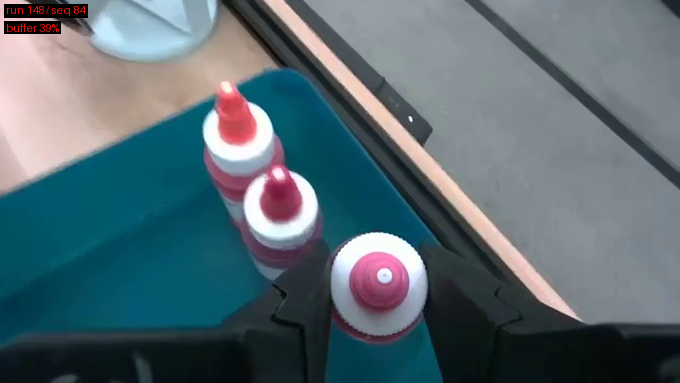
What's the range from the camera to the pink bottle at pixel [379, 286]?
8.3 cm.
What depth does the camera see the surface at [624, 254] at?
117.5 cm.
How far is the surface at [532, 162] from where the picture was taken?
128.1 cm.
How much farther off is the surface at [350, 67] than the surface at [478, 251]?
50.7 cm.
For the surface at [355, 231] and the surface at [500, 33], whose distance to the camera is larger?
The surface at [500, 33].
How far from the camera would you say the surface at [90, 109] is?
23.7 cm.
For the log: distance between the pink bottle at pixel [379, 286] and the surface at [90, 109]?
25.4 cm.
